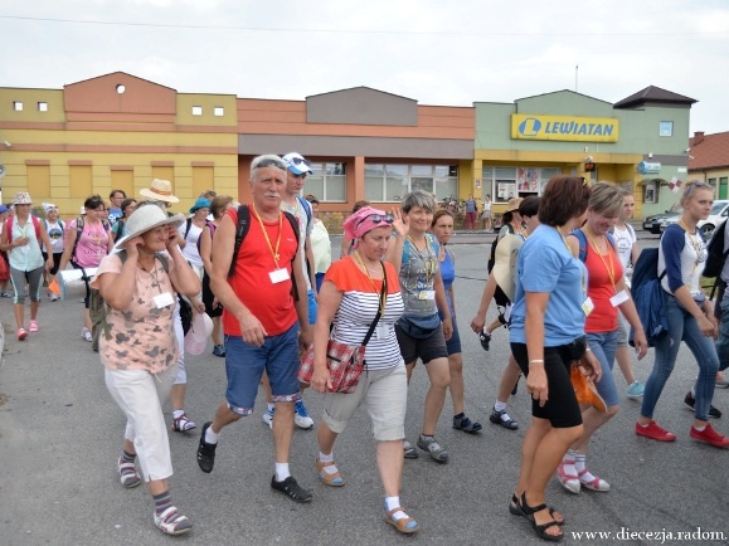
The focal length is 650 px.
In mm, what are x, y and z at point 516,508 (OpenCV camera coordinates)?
(852, 1320, 3610)

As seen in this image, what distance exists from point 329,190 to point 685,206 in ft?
99.8

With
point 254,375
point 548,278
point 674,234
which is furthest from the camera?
point 674,234

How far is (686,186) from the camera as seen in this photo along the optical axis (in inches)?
188

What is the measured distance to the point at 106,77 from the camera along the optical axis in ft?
99.9

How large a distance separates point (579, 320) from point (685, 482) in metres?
1.46

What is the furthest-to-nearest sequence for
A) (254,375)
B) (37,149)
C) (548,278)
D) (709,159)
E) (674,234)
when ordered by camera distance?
(709,159) > (37,149) > (674,234) > (254,375) > (548,278)

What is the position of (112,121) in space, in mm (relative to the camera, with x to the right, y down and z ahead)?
(-11775, -7100, 30711)

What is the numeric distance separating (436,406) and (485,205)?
3082 centimetres

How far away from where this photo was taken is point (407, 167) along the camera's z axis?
1375 inches

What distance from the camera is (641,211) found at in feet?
123

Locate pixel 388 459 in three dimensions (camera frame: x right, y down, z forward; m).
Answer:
(0.13, 1.03, 3.59)

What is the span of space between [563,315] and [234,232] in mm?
1883

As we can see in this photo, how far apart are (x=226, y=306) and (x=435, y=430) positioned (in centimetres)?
196

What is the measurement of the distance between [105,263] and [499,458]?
2847mm

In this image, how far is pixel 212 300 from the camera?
16.7 ft

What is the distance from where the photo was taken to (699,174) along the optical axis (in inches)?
1975

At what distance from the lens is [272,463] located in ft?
14.6

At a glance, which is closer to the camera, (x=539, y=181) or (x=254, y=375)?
(x=254, y=375)

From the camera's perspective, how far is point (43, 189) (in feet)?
100

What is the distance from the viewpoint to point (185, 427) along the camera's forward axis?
16.5 feet

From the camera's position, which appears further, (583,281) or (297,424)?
(297,424)

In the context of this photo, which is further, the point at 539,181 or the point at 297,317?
the point at 539,181
